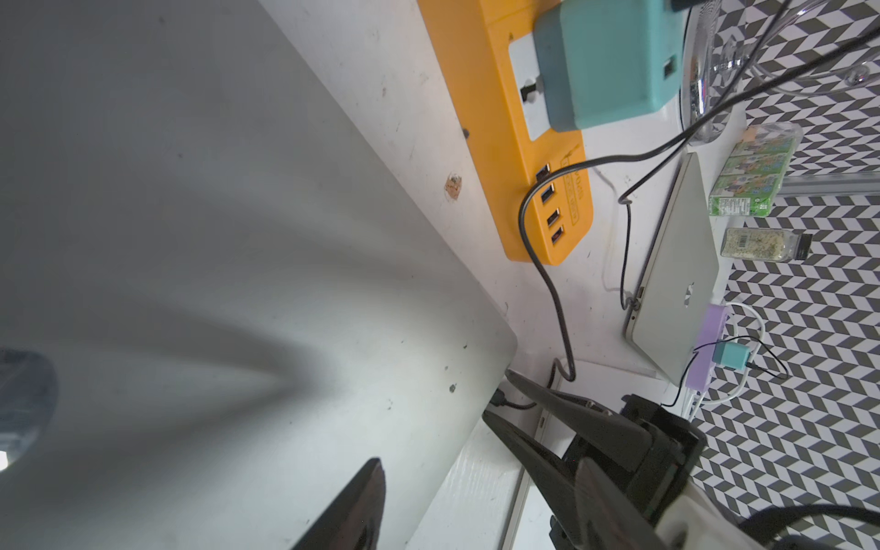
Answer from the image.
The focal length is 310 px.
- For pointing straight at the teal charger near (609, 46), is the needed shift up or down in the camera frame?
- The gripper should go up.
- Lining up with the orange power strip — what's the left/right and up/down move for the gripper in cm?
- Move 0.6 cm right and 11.8 cm up to align with the orange power strip.
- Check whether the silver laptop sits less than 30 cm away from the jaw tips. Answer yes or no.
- No
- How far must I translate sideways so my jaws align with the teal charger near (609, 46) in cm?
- About 5.4 cm right.
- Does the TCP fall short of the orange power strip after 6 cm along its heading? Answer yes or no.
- Yes
